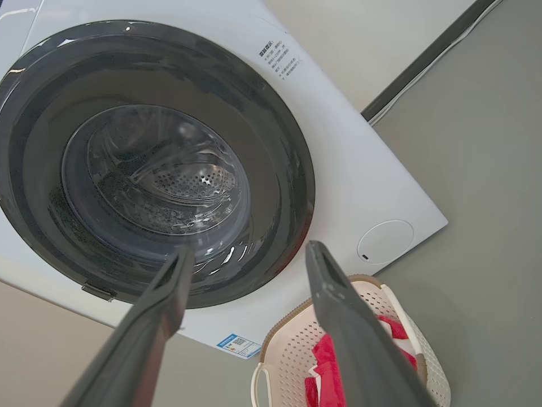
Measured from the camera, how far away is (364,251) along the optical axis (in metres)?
0.615

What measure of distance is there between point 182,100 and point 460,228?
555mm

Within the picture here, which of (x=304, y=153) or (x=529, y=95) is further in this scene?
(x=529, y=95)

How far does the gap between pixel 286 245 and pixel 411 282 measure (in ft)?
0.909

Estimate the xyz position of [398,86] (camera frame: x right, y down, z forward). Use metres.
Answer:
(0.437, -0.402, 1.029)

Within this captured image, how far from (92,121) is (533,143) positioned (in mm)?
769

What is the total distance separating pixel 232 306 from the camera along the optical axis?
60.6 centimetres

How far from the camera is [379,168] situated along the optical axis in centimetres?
52.6

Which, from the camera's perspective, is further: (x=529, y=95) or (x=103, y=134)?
(x=529, y=95)

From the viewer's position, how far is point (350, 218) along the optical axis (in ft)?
1.858

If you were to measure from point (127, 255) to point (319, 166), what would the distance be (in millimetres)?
411

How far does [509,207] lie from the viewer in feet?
1.698

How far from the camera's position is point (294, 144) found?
426 millimetres

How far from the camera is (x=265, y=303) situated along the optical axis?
0.621 metres

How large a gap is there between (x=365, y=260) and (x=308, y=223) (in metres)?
0.214

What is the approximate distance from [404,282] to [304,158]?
358mm

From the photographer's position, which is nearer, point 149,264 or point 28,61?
point 28,61

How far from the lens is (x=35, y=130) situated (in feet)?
1.231

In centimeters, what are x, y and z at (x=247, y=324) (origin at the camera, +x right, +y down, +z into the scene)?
(-5.7, 28.7, 64.2)

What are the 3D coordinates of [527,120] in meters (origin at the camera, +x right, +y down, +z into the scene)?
(0.510, -0.164, 0.593)

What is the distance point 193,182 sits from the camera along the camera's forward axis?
1.684ft
